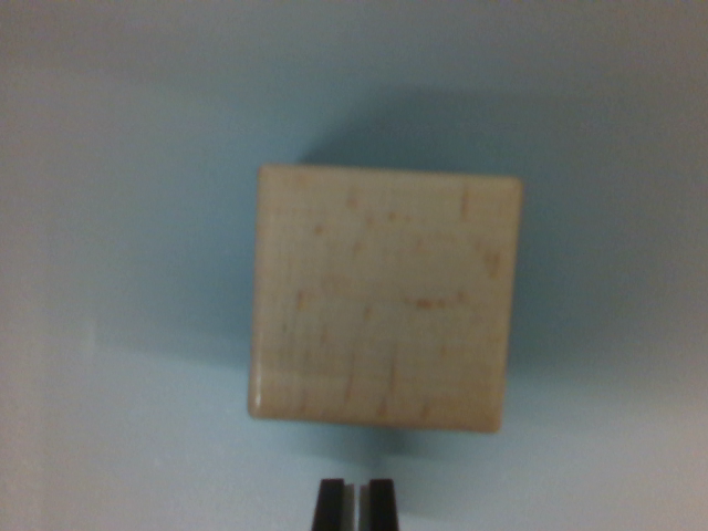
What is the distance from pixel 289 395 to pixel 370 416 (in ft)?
0.05

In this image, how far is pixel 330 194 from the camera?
0.11 metres

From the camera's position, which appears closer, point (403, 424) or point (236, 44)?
point (403, 424)

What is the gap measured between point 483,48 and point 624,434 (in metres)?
0.10

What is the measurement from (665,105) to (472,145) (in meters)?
0.04

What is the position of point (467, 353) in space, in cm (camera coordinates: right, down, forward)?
(1.9, 1.4, 11.6)

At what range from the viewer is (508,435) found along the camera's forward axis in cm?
16.1

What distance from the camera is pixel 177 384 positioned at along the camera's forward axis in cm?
16.0

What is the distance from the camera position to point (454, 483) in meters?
0.16

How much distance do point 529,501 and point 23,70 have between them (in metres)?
0.15

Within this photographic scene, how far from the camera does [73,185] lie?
155mm

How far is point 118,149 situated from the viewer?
6.07 inches

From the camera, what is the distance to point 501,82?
15.2 cm

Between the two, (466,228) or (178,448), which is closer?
(466,228)

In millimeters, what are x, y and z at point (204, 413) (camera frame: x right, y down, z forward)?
(-37, 33, 161)

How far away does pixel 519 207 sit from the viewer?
114mm

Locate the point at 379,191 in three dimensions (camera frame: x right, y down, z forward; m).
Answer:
(0.004, -0.014, 0.113)

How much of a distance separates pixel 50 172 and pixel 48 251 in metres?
0.02

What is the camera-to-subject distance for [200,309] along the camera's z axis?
0.16m

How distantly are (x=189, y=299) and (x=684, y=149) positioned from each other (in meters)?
0.12
